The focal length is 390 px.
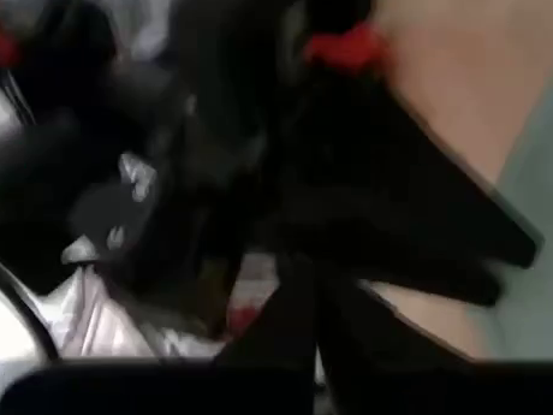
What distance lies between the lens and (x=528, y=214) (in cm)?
19.8

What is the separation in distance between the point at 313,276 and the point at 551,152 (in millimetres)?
157

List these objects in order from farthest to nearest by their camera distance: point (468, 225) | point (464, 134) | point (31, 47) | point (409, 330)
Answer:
point (464, 134), point (31, 47), point (468, 225), point (409, 330)

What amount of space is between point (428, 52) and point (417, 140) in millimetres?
183

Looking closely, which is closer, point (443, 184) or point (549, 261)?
point (443, 184)

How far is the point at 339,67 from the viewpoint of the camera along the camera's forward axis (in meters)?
0.144

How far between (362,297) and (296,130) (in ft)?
0.241

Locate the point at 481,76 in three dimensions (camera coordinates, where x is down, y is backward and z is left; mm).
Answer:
(-77, -228, -120)

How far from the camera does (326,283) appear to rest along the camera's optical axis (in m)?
0.088

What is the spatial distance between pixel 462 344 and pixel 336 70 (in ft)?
0.689

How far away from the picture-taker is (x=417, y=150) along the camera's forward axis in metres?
0.135

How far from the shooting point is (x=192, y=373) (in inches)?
1.35

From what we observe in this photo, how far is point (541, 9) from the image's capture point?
0.184 meters

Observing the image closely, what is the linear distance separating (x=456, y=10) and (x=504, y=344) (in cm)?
20.6

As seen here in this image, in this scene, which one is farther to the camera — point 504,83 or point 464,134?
point 464,134

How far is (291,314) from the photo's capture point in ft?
0.233

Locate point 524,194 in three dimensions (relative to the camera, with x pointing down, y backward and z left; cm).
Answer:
(-0.7, -19.9, -12.7)

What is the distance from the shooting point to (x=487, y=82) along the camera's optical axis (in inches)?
8.82

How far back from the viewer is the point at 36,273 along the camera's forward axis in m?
0.168

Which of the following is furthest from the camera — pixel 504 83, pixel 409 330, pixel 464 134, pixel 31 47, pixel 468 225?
pixel 464 134

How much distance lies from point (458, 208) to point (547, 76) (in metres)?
0.107

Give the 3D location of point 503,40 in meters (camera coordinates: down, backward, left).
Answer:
(-0.090, -0.210, -0.122)

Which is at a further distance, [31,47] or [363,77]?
[31,47]
